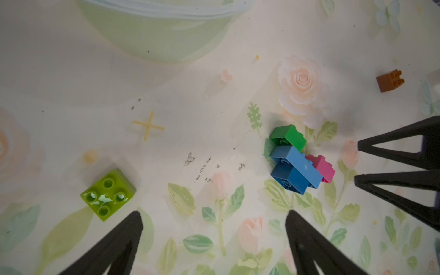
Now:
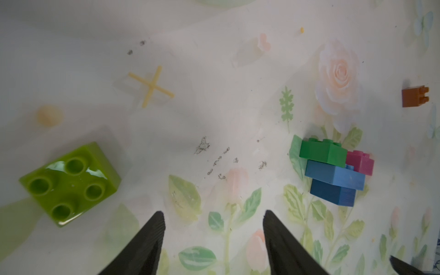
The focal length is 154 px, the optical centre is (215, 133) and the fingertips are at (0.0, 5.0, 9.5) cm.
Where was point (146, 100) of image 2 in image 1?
[146, 136]
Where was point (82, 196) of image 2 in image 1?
[113, 201]
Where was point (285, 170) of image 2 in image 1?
[262, 167]
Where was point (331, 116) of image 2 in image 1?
[299, 117]
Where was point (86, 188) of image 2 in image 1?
[115, 195]
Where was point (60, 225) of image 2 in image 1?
[103, 220]
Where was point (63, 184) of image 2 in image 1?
[102, 195]
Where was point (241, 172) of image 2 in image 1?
[224, 174]
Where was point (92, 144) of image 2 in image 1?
[116, 169]
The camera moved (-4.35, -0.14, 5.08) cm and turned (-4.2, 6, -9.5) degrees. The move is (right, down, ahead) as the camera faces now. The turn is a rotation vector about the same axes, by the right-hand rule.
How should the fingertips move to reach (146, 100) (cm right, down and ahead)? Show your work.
Match in image 1: (146, 136)
Lens distortion: small
With the camera's turn undone = (146, 136) rotated by (4.2, -6, 9.5) degrees = (127, 111)
Disparity in x = 127 − 146 = -19 px
Pixels from centre = 127 − 215 = -88 px
Depth = (focal length × move right − pixels from centre × move ahead) / disparity = (154 × (-4.35) − (-88) × 5.08) / (-19) = (-669.9 − (-447.04)) / (-19) = -222.86 / (-19) = 11.7 cm
Right of the camera ≈ -5.2 cm
Down from the camera ≈ -2.3 cm
Offset = (right, down, depth) − fingertips = (-5.2, -2.3, 11.7) − (0.0, 5.0, 9.5) = (-5.2, -7.3, 2.2) cm
Between the fingers? no
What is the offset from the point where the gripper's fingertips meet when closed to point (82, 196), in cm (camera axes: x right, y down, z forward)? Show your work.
Match in image 1: (113, 201)
Lens distortion: small, but non-square pixels can throw off triangulation
Depth by eye ≈ 8.6 cm
Right of the camera ≈ -7.4 cm
Down from the camera ≈ 3.3 cm
Offset = (right, down, depth) − fingertips = (-7.4, 3.3, 8.6) − (0.0, 5.0, 9.5) = (-7.4, -1.7, -0.9) cm
Between the fingers? no
